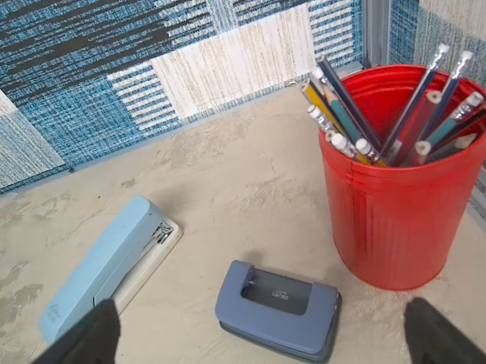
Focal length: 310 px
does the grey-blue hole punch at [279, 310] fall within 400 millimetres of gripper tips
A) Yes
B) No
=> A)
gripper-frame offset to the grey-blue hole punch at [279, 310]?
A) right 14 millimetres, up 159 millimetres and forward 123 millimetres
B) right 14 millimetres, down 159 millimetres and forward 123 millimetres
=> B)
